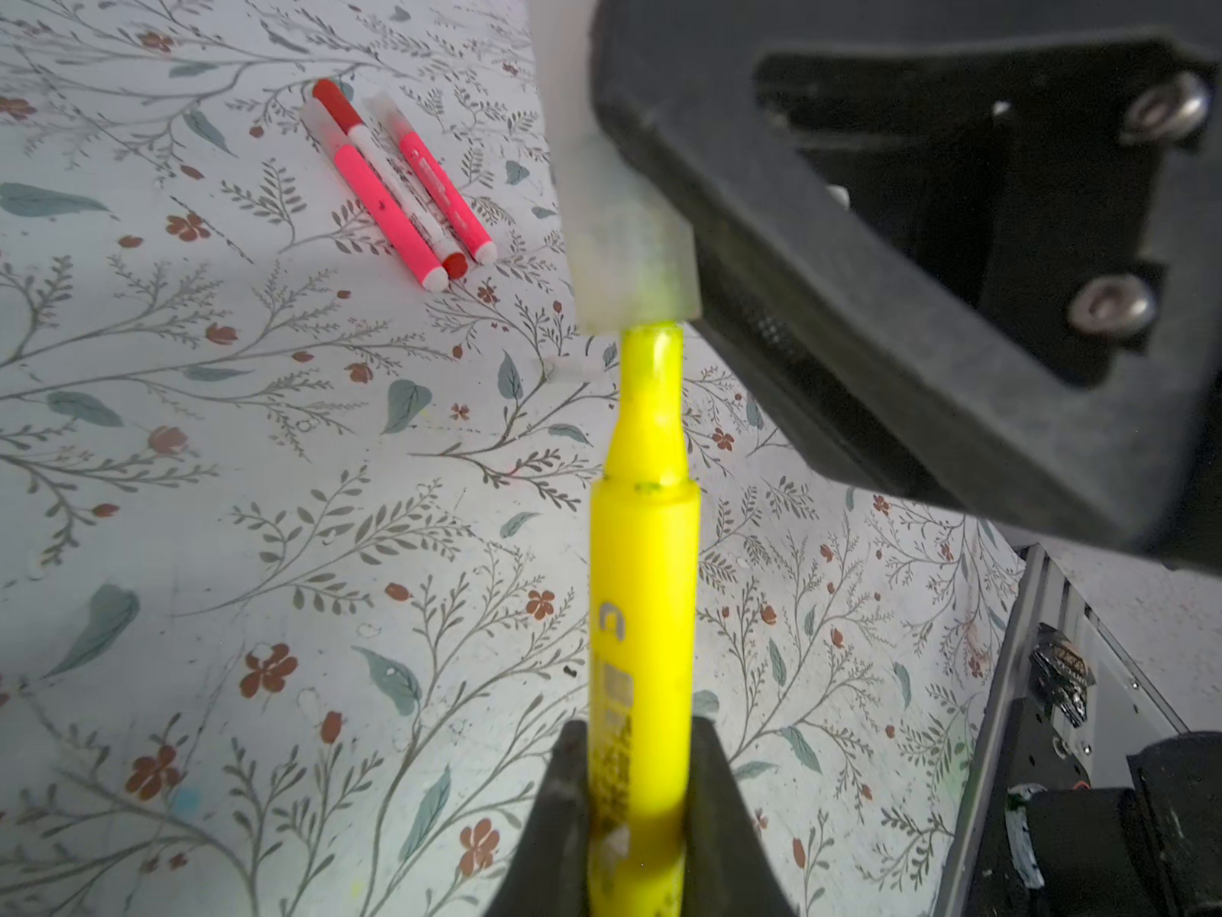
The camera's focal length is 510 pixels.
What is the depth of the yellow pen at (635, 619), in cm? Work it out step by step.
True size ~ 1.3 cm
Endpoints: (591, 618), (694, 621)
Apparent size = sqrt((694 - 591)**2 + (621 - 618)**2) = 103 px
Distance from the camera = focal length * true size / apparent size = 510 * 1.3 / 103 = 6.4 cm
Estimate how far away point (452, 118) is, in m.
0.388
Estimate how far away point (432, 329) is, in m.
0.287
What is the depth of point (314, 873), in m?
0.165
